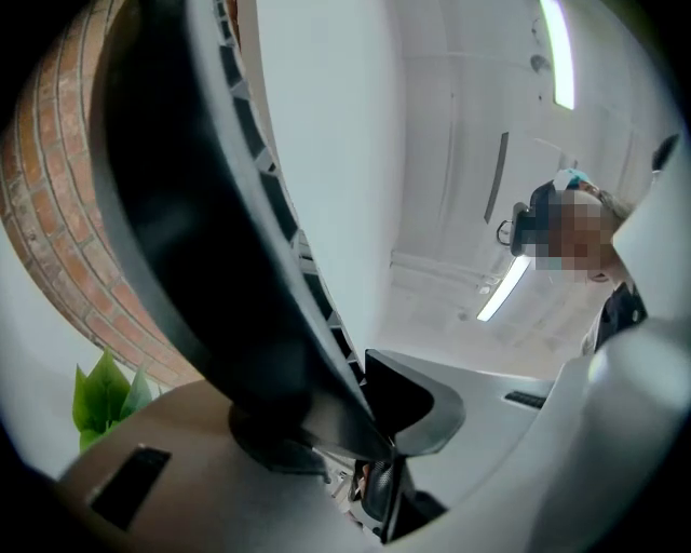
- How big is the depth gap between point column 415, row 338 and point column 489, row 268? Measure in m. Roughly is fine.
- 1.4 m
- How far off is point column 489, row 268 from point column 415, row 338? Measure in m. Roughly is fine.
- 1.9 m
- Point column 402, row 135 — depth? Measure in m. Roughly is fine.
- 1.2 m
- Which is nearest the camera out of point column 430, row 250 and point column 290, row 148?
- Point column 290, row 148
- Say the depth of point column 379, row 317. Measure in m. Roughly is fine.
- 2.5 m
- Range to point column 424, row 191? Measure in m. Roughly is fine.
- 1.6 m
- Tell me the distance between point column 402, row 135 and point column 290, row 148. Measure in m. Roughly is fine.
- 1.4 m
